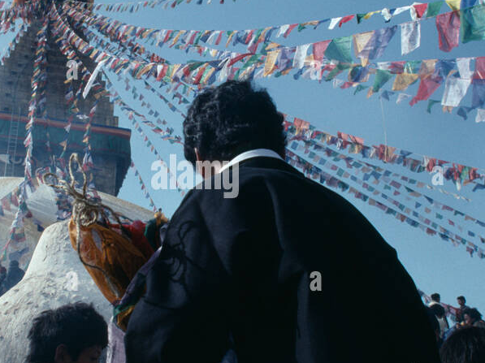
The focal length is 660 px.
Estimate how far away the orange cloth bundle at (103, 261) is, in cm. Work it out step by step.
Endpoints: (69, 221), (130, 281)
Physical span ~ 30.3 cm
Apparent span = sqrt((130 - 69)**2 + (281 - 221)**2) = 86 px
Depth = focal length * physical span / apparent span = 660 * 30.3 / 86 = 232.5 cm
